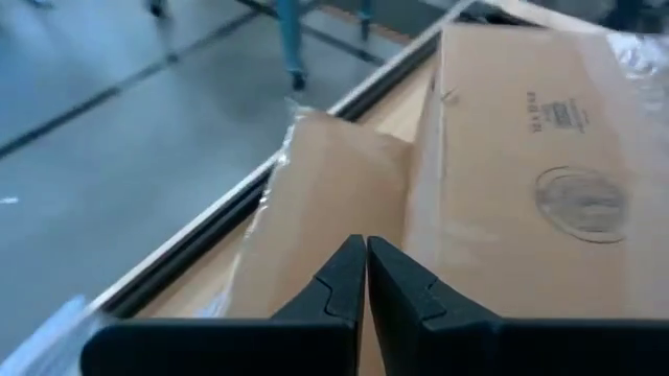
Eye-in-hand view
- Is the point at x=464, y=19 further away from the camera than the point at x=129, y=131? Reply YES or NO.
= NO
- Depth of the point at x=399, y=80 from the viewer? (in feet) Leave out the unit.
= 1.7
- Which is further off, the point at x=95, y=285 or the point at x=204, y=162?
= point at x=204, y=162
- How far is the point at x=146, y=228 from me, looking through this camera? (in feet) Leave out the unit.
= 4.2
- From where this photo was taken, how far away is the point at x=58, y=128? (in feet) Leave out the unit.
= 5.1
